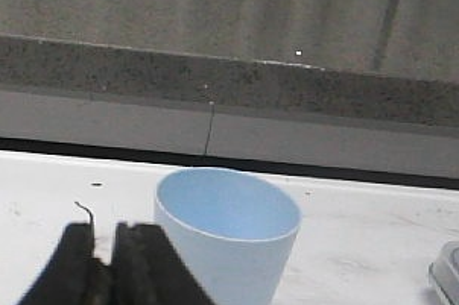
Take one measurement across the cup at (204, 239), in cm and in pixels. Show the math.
Actual span ≈ 6.7 cm
Endpoints: (155, 220), (283, 269)
Span in pixels = sqrt((283 - 155)^2 + (269 - 220)^2) = 137 px
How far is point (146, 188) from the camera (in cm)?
56.4
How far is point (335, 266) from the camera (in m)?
0.495
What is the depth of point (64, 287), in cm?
10.0
